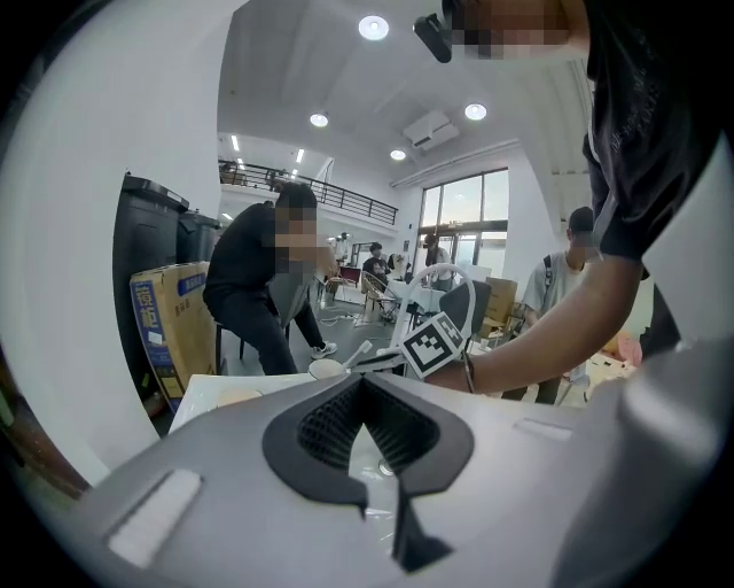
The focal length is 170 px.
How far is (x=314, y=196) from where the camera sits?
87.5 cm

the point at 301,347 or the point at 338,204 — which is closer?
the point at 301,347

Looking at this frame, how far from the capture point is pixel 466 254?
4.92 m

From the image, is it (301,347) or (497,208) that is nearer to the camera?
(301,347)

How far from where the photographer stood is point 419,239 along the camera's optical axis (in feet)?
21.12

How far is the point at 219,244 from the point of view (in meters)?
0.66

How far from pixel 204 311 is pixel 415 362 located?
107.3 centimetres

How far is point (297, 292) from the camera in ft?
2.61

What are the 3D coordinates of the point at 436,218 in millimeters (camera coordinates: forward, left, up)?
(5871, -2623, 2706)

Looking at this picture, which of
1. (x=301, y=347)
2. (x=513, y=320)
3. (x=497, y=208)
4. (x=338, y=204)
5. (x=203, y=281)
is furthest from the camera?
(x=338, y=204)

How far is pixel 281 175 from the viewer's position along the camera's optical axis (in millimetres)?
4880

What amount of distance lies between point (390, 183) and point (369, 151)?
1502 millimetres

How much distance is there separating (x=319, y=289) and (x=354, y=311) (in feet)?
3.59

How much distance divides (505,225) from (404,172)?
4.33 m

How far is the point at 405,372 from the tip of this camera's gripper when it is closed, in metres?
0.17

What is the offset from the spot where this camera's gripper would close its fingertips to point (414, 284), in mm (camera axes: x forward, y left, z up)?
(276, -104, 71)

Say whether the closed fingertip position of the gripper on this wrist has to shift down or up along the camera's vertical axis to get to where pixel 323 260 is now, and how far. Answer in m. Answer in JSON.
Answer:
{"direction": "up", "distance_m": 0.203}

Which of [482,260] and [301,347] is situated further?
[482,260]

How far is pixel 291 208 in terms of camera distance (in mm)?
794

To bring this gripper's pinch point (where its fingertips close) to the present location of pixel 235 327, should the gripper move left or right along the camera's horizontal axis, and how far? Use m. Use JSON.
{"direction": "left", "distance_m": 0.564}

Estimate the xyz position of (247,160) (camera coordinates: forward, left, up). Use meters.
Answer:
(4.293, 3.947, 4.409)

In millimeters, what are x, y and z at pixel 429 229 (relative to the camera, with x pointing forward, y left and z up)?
(6052, -2394, 2349)

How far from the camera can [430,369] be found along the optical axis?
223 mm

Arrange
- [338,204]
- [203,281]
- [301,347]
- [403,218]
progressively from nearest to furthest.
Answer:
[203,281]
[301,347]
[338,204]
[403,218]

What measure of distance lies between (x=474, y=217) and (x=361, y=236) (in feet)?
13.12

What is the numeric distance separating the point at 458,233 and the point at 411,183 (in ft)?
9.27

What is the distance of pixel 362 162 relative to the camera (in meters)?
5.46
